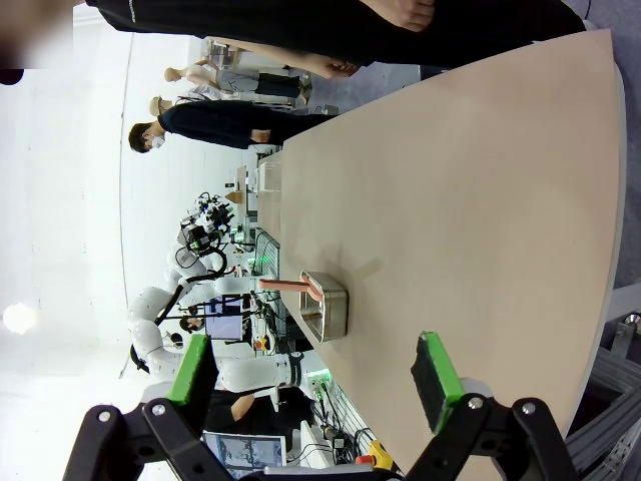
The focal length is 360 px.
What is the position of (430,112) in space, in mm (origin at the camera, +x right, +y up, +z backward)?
(143, 178, -448)

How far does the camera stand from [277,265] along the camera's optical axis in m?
2.267

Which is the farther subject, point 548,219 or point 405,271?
point 405,271

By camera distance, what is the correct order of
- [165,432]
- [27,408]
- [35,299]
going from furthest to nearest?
1. [35,299]
2. [27,408]
3. [165,432]

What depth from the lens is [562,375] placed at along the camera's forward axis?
0.850 feet

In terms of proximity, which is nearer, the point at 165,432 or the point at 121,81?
the point at 165,432

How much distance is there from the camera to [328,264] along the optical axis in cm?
84.8

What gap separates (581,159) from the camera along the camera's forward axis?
24.2 cm

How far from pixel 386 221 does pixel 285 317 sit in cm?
183.8

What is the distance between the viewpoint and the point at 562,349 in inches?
10.34

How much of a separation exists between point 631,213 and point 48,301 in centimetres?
598.8

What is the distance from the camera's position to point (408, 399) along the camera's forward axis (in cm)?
50.9

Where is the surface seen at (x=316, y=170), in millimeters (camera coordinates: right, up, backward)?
(-14, 192, -910)

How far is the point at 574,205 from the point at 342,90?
3.023m

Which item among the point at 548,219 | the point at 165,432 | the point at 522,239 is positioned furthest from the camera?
the point at 522,239

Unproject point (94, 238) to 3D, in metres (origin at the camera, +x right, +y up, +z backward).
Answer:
(-3.138, 0.100, -4.316)

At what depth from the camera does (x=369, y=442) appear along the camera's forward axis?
0.961 m

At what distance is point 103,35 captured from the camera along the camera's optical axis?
3.810m

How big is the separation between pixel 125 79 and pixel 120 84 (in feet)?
0.321

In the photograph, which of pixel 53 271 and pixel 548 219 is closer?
pixel 548 219

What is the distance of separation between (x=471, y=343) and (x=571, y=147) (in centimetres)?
24.0

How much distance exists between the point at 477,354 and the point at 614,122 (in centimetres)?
28.0

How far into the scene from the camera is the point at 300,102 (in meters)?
4.136
